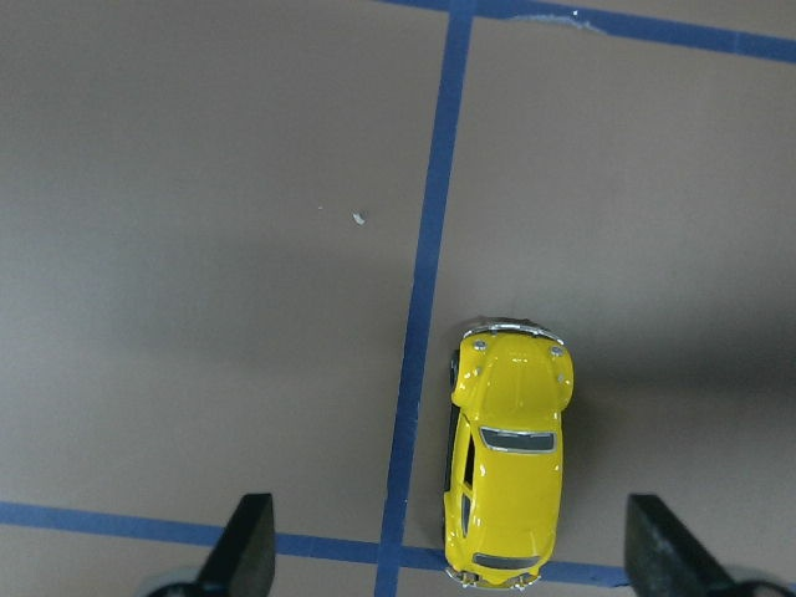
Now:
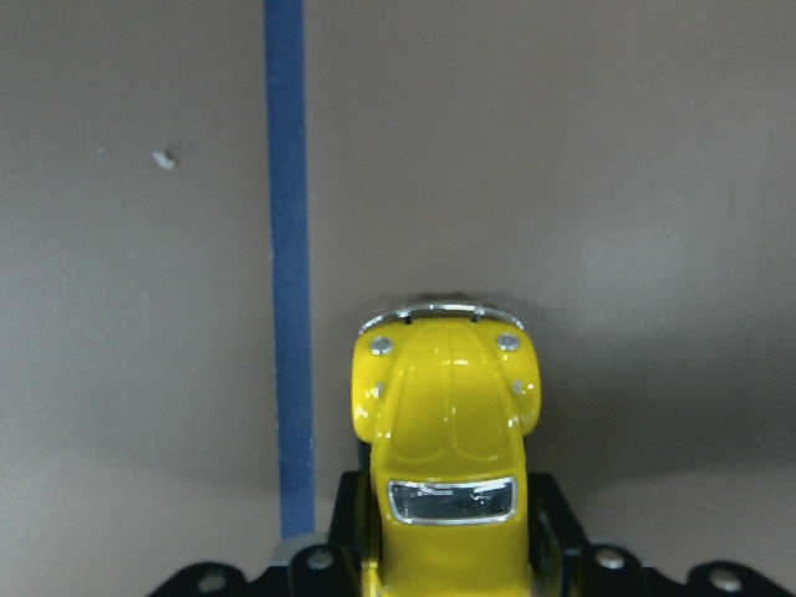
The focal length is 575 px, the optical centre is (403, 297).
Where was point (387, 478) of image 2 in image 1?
moved
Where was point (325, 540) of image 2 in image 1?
on the gripper
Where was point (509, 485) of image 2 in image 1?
moved
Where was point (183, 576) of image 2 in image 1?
on the gripper
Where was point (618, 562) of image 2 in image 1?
on the gripper
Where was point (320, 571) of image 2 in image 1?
on the gripper
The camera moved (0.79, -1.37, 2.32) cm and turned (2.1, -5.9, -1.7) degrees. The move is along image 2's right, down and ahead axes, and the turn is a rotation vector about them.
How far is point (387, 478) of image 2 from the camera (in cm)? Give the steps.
Same point in image 1: it moved, so can't triangulate
Estimated depth ≈ 13.1 cm
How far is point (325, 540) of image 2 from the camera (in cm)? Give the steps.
Same point in image 1: it moves with the camera, so can't triangulate
Estimated depth ≈ 12.1 cm
